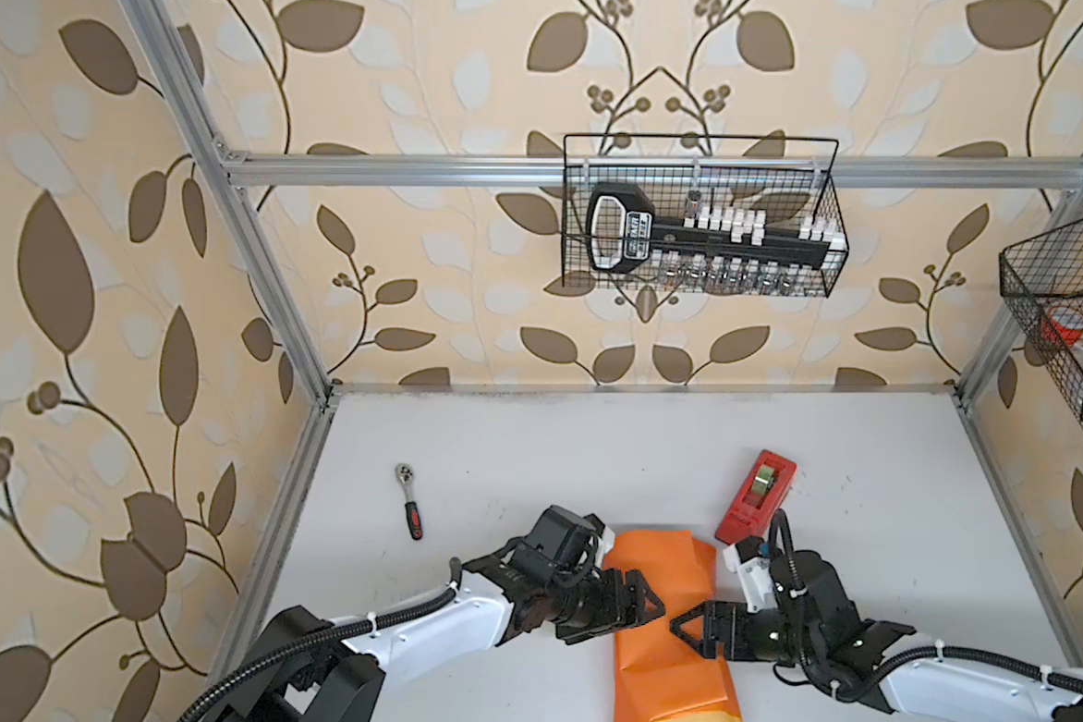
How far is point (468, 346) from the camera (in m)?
1.191
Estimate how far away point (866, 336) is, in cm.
117.1
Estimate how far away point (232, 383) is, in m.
0.986
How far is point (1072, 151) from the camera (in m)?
0.922
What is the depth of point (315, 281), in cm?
109.7
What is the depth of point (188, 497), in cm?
89.7
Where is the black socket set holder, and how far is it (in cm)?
(624, 234), 85.7 cm
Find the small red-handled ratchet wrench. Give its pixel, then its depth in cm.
(404, 472), 109.7 cm
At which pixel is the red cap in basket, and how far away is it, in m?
(1064, 329), 0.819 m
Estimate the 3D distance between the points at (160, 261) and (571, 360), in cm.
62.3
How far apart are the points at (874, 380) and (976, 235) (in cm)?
30.3
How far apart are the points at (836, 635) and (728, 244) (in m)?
0.475
